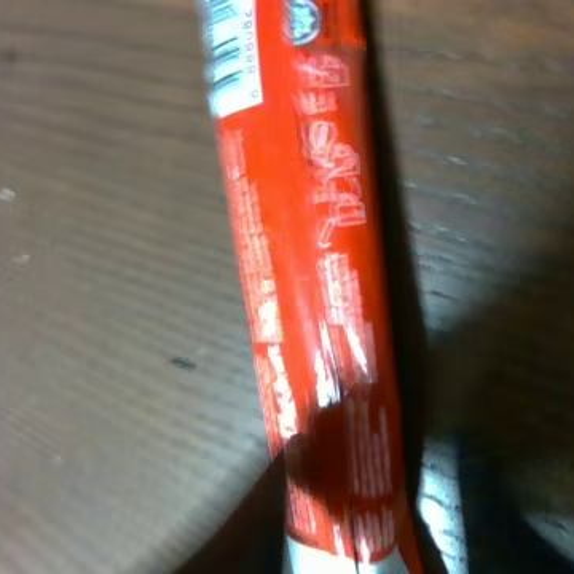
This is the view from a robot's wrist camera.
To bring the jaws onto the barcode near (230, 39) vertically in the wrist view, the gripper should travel seven centimetres up.
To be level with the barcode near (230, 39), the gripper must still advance three centimetres.
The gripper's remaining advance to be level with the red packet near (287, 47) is two centimetres.
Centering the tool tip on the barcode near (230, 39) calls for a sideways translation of two centimetres left.
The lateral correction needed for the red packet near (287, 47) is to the left.
